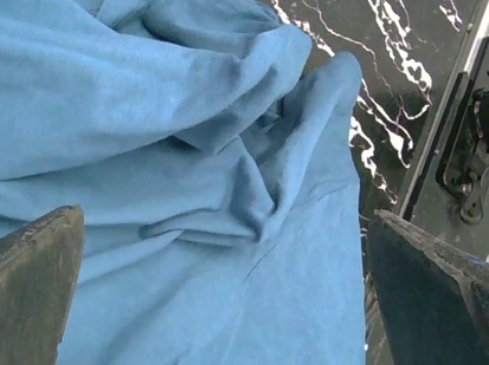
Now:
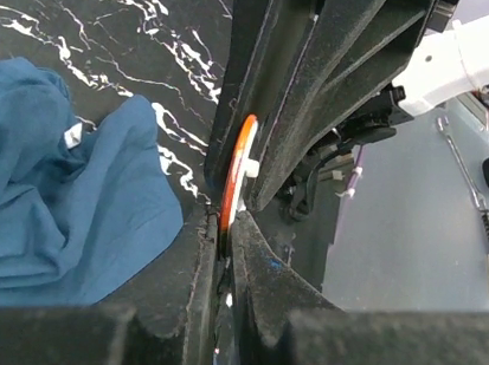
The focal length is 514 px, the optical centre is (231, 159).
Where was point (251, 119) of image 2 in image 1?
moved
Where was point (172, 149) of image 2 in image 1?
[358, 119]
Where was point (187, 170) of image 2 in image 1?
[369, 145]
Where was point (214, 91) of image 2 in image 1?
[407, 62]
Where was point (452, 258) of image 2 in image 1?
out of view
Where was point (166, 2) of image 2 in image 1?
out of view
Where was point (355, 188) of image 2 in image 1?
out of view
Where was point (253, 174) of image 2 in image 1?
moved
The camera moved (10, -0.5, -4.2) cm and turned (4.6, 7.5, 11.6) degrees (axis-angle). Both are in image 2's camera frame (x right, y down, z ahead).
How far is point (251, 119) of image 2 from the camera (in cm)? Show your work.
In image 1: it moved, so can't triangulate
Estimated depth ≈ 14.1 cm
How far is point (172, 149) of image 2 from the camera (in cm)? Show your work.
In image 1: (358, 119)
Lens distortion: small
With the camera's turn undone = (358, 119) rotated by (-4.6, -7.5, -11.6) degrees = (282, 143)
Parallax in x = 282 - 172 = 110 px
Pixels from centre = 282 - 231 = 51 px
Depth = (focal length · move right - pixels from centre · move ahead) / parallax = (514 · 10 - 51 · (-4.2)) / 110 = (5140 - (-214.2)) / 110 = 5354.2 / 110 = 48.7 cm
